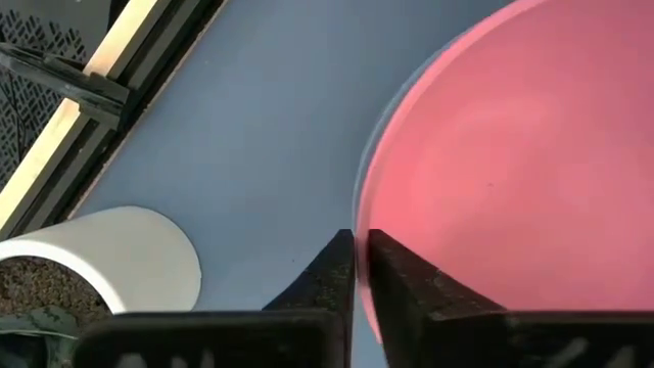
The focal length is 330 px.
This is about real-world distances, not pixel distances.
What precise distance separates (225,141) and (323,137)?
0.209ft

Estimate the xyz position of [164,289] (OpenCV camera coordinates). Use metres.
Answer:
(-0.095, 0.059, 0.188)

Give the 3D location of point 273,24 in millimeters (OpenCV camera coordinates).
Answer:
(-34, -99, 200)

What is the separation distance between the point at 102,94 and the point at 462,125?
192 mm

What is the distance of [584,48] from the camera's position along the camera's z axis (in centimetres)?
10.8

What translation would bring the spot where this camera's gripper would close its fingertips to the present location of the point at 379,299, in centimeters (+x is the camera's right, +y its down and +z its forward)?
(0.3, 1.0, -2.3)

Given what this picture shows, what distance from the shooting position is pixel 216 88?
20.9cm

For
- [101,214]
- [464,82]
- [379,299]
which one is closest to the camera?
[379,299]

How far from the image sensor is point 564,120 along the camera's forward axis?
123 millimetres

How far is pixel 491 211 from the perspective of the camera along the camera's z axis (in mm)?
134

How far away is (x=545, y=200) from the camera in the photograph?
0.13m

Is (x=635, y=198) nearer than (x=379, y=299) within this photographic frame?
No

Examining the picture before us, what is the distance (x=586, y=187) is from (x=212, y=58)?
20.7 centimetres

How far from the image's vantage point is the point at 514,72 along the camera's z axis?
112 mm

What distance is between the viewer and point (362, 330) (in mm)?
231

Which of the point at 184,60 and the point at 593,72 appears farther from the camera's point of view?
the point at 184,60

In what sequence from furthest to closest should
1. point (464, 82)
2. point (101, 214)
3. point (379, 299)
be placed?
1. point (101, 214)
2. point (464, 82)
3. point (379, 299)

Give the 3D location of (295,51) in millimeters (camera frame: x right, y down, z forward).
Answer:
(-21, -83, 202)

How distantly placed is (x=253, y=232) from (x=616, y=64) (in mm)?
200

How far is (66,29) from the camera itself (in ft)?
1.57

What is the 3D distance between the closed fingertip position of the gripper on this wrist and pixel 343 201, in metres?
0.11

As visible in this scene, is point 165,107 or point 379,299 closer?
point 379,299

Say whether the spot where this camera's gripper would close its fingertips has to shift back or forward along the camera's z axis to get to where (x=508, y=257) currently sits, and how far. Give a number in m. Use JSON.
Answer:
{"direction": "forward", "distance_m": 0.027}

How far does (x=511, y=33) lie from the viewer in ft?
0.33

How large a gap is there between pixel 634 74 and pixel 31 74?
10.93 inches

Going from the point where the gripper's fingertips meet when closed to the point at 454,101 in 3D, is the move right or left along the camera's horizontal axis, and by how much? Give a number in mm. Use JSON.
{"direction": "right", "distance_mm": 34}

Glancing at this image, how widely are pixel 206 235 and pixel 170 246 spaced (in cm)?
2.5
